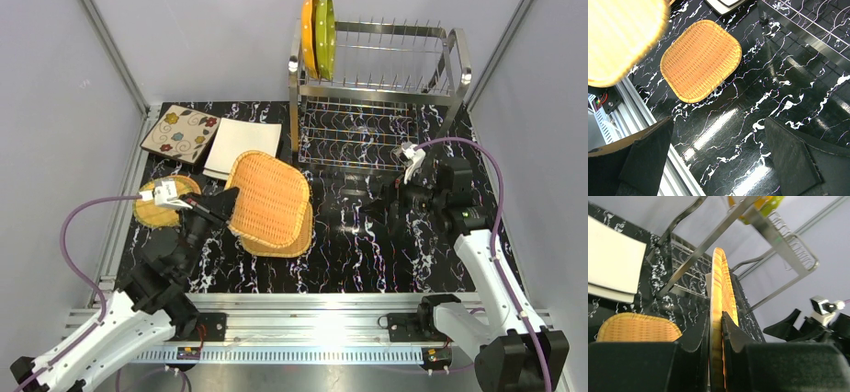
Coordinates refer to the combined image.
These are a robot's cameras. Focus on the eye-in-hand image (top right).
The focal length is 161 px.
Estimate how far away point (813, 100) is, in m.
0.309
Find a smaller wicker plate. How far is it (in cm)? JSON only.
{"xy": [700, 61], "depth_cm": 41.9}
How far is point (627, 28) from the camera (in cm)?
22.9
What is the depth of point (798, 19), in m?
0.364
